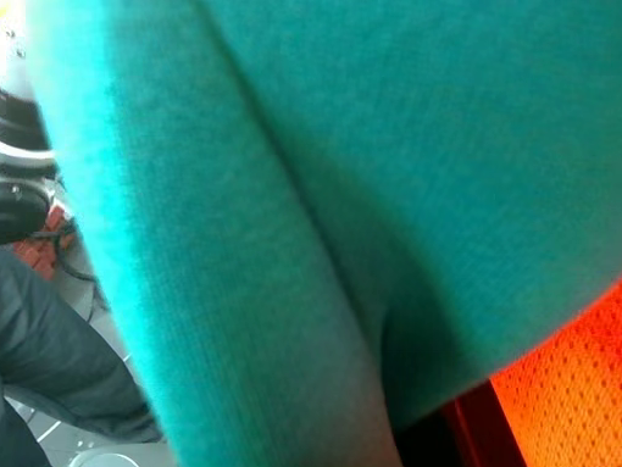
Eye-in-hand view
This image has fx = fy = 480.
Pixel (467, 272) sits 6.5cm from the camera.
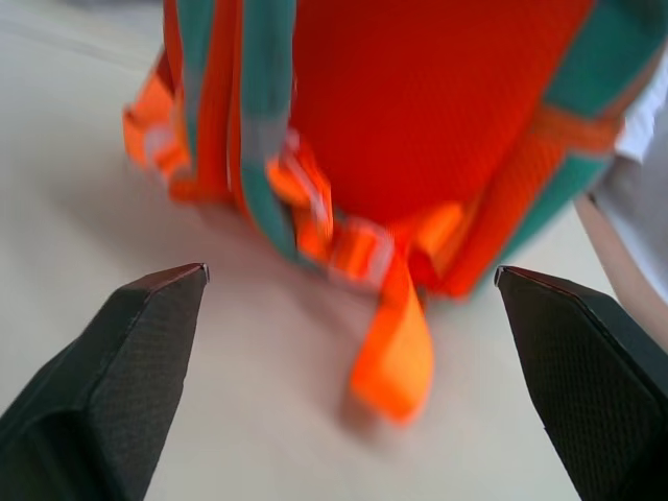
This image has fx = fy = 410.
Pixel (283, 150) sits 15.9cm from the camera.
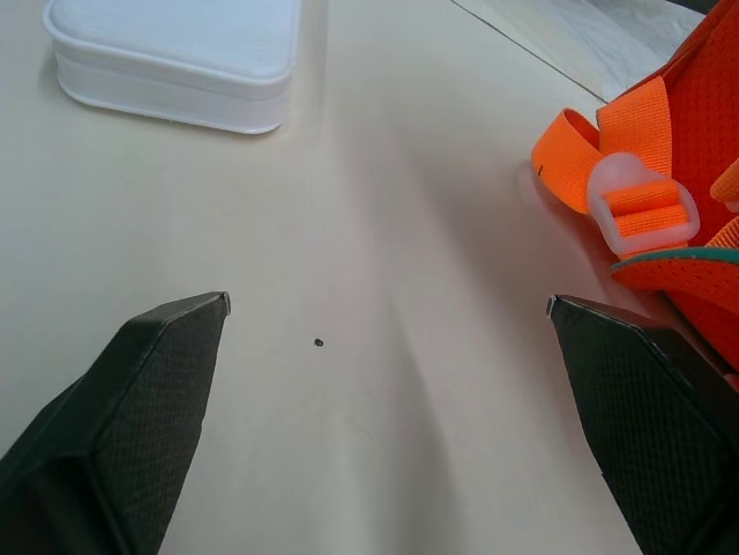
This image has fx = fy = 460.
Pixel (344, 207) sits 17.3cm from the camera.
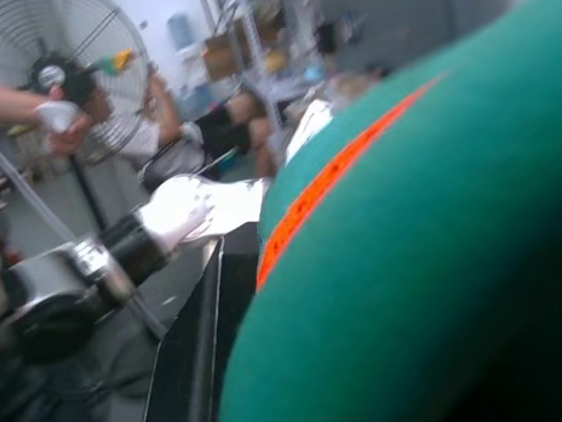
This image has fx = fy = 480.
Pixel (46, 343) sits 34.9cm from the camera.
